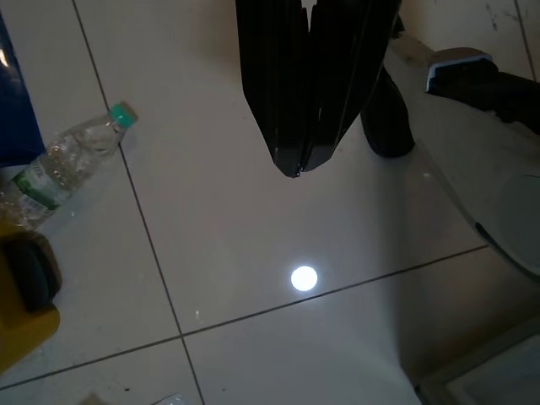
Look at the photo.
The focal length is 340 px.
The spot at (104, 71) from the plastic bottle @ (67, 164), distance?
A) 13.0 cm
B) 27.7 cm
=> A) 13.0 cm
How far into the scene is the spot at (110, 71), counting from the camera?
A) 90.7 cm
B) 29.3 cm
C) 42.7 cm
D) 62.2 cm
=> C) 42.7 cm
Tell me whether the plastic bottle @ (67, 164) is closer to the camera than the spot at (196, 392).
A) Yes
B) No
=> A) Yes
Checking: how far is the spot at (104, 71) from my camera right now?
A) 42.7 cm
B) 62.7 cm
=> A) 42.7 cm
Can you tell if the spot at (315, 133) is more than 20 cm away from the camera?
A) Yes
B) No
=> B) No
